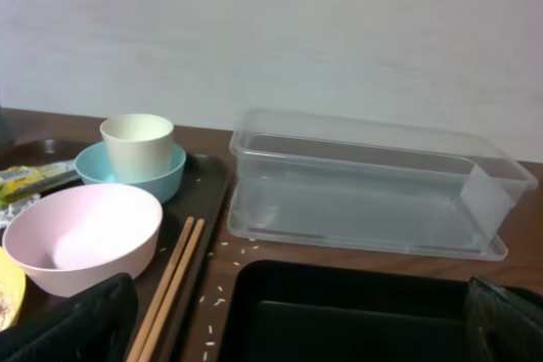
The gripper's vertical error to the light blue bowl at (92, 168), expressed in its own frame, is 7.2 cm down.
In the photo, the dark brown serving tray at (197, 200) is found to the left of the gripper.
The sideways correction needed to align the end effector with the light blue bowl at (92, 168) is 23.6 cm left.
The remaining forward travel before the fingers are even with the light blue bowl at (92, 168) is 27.9 cm.
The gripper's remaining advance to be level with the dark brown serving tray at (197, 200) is 28.7 cm.
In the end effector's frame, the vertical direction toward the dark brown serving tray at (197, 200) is down.
